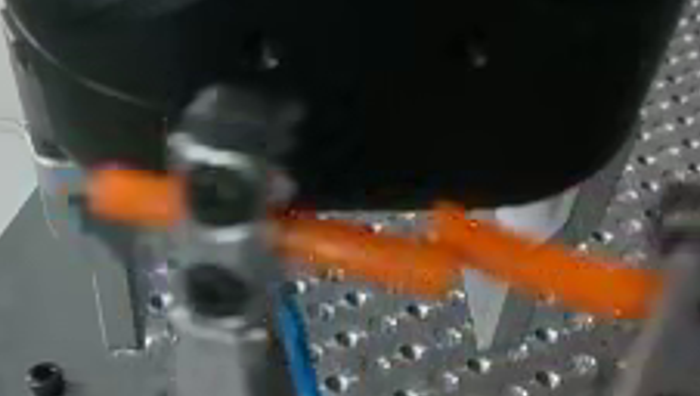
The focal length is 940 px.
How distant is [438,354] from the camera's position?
0.290m

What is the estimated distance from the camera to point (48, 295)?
289 millimetres

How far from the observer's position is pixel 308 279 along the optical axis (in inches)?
12.28

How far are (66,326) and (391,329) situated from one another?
0.334 ft

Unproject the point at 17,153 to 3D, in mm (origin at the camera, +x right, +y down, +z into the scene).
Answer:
(-591, -82, 1634)

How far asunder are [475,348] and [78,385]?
0.120 metres

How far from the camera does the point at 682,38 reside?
0.508 meters

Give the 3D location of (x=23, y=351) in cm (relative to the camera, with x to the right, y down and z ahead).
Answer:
(-9.6, 4.5, 26.7)

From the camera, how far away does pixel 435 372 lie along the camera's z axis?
28.3cm

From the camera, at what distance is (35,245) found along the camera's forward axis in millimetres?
309

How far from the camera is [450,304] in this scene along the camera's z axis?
1.016 feet

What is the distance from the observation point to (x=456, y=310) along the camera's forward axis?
30.7 centimetres

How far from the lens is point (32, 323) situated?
0.278 metres

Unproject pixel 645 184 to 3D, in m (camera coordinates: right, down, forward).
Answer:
(0.115, -0.005, 0.389)
